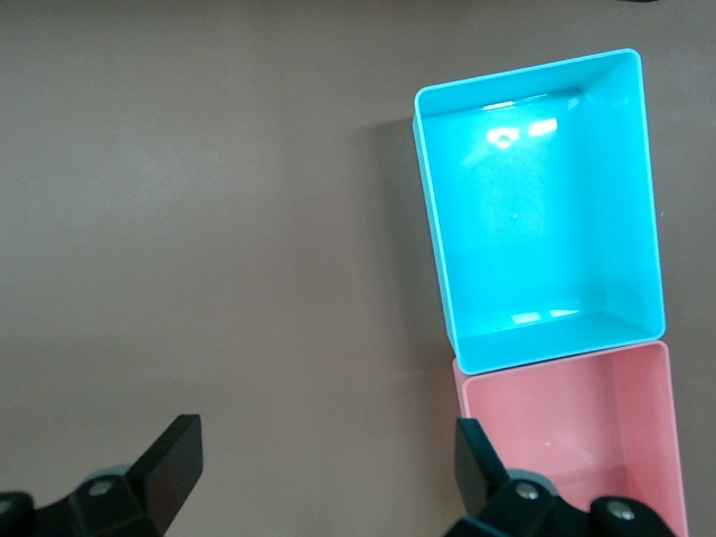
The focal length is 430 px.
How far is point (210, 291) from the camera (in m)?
0.58
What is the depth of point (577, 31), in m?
0.54
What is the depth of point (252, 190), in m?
0.56
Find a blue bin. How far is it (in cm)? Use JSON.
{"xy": [533, 153], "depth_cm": 55.9}
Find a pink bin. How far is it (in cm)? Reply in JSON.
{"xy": [587, 420], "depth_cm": 60.6}
